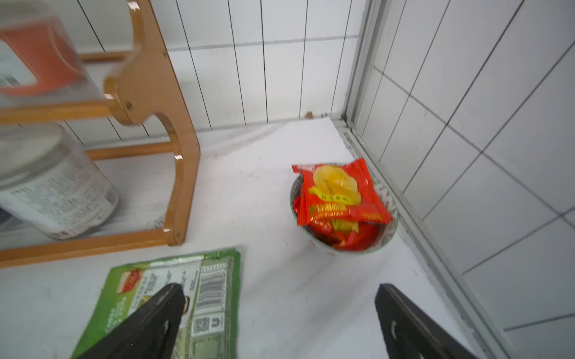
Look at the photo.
Q1. Relative to the spot at (x=392, y=324), how far back does the spot at (x=146, y=39) sit in inches?
A1. 5

Q2. From the spot at (x=420, y=58), how far is the spot at (x=224, y=23) in inches?
A2. 12

Q3. Tell me the distance between the spot at (x=146, y=39) and the spot at (x=81, y=272). [inches]
A3. 10

Q4. What depth would a depth sensor at the camera report for the spot at (x=420, y=58) in inches?
A4. 12

Q5. Ranking the spot at (x=224, y=23) and the spot at (x=415, y=295) by distance from the camera, which comes out farther?
A5. spot at (x=224, y=23)

